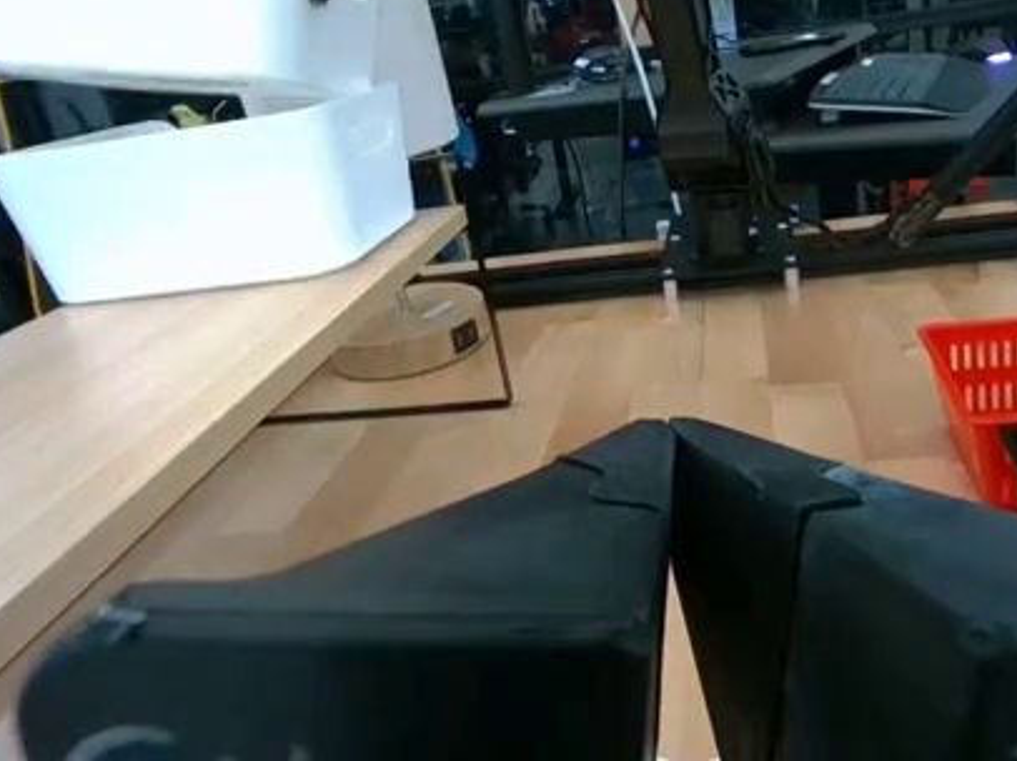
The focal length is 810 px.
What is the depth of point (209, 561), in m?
0.485
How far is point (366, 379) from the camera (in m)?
0.728
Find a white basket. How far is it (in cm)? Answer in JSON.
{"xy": [156, 209], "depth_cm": 45.9}
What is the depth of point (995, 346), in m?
0.476
